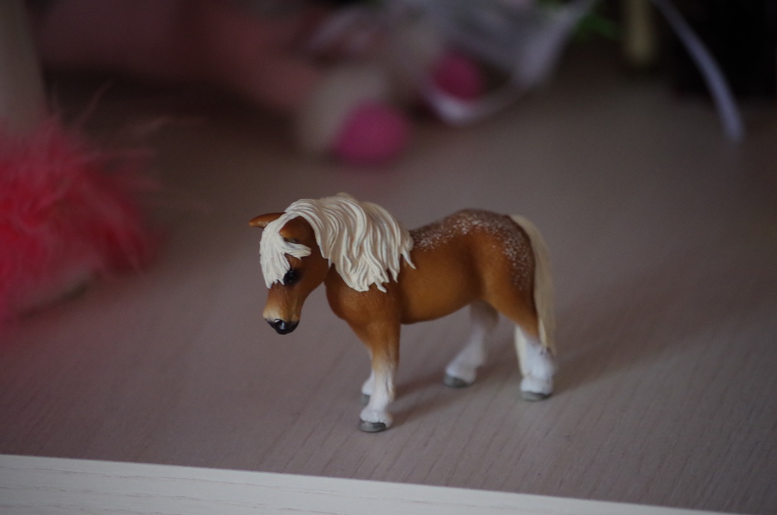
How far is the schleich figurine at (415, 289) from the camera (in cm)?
141.3
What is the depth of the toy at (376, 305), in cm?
141.3
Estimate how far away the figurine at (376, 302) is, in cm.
141.3
